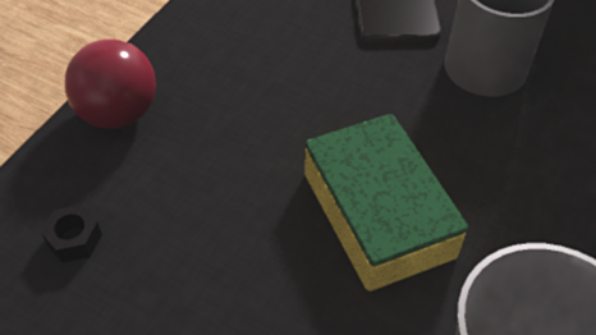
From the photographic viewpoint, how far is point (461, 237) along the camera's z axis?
465mm

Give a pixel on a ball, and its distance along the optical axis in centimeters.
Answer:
(109, 83), 50.6 centimeters

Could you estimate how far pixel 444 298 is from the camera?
1.549ft

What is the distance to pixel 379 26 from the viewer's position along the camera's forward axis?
0.62 m

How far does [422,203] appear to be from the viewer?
0.47m

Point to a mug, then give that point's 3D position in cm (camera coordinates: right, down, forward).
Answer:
[494,37], at (14.3, -9.5, 53.3)

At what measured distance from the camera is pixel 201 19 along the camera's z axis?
63.3cm

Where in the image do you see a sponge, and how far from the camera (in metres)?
[383,201], 0.471 metres

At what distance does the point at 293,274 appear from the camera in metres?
0.48

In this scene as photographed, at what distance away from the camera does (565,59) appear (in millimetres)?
606

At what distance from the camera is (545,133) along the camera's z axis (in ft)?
1.83
